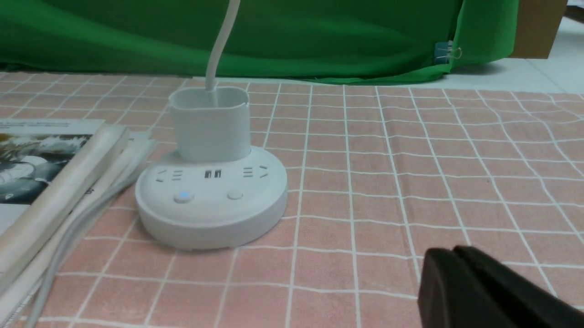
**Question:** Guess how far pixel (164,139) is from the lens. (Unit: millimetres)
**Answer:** around 488 mm

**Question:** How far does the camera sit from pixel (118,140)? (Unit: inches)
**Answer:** around 17 in

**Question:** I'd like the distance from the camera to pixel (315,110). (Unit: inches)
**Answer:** around 22 in

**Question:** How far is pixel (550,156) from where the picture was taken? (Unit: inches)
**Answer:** around 19 in

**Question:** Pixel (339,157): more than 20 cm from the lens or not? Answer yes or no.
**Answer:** yes

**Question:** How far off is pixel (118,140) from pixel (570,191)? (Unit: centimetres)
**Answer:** around 46 cm

